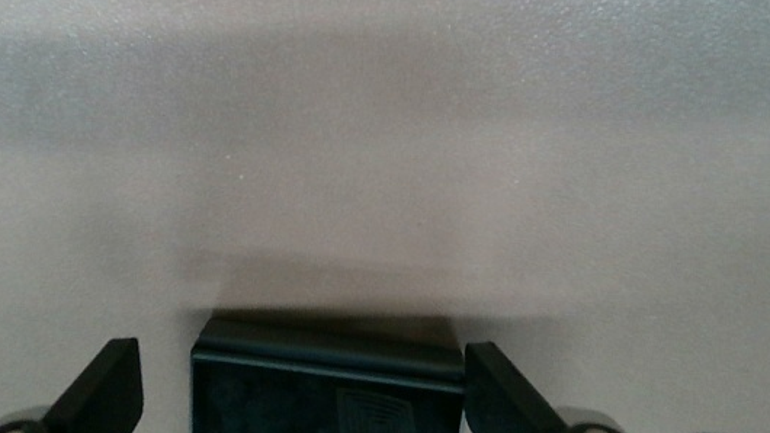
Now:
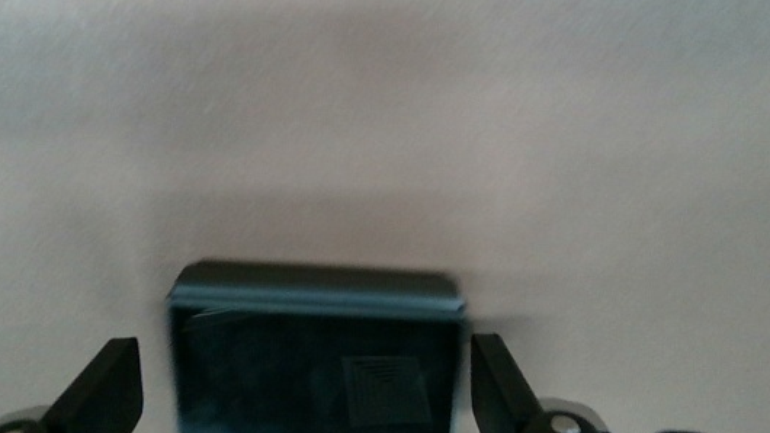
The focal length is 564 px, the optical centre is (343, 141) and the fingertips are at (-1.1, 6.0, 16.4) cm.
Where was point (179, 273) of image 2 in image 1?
[203, 318]
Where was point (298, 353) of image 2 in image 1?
[308, 412]
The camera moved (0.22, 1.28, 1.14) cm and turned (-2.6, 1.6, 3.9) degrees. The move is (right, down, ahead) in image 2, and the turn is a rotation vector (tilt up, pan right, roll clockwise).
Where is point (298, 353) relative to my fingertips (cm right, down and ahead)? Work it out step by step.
In image 1: (308, 412)
Lens distortion: small
Corrected for the turn = (308, 412) rotated by (2.6, -1.6, -3.9) degrees = (310, 384)
Disparity in y = 384 − 353 = 31 px
Pixels from centre = 384 − 141 = 243 px
Depth = (focal length × move down − pixels from centre × move ahead) / disparity = (564 × 1.28 − 243 × 1.14) / 31 = (721.92 − 277.02) / 31 = 444.9 / 31 = 14.4 cm
Right of the camera = (x − centre x) × depth / focal length = (298 − 343) × 14.4 / 564 = -1.1 cm
Down from the camera = (y − centre y) × depth / focal length = (353 − 141) × 14.4 / 564 = 5.4 cm
Offset = (right, down, depth) − fingertips = (-1.1, 5.4, 14.4) − (-1.1, 6.0, 16.4) = (0.0, -0.6, -2.0) cm
Is that point where the fingertips would close? yes
